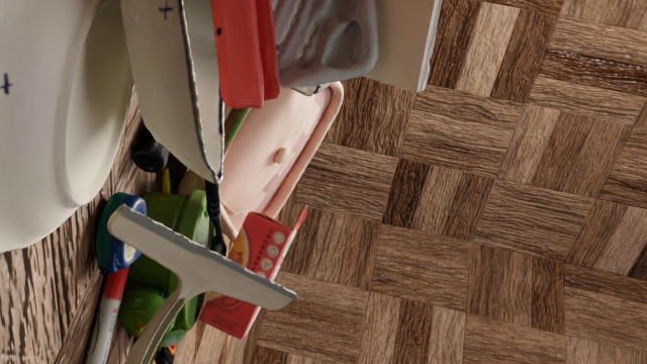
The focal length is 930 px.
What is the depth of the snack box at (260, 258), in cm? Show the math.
Opposite edges: (306, 206), (239, 339)
Real size ≈ 13.3 cm
Size in the image = sqrt((306 - 239)^2 + (339 - 206)^2) = 149 px
Depth = focal length * real size / size in the image = 930 * 13.3 / 149 = 83.0 cm
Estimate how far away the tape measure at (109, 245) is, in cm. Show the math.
Opposite edges: (124, 193), (113, 273)
Real size ≈ 5.7 cm
Size in the image = sqrt((124 - 113)^2 + (273 - 193)^2) = 81 px
Depth = focal length * real size / size in the image = 930 * 5.7 / 81 = 65.4 cm
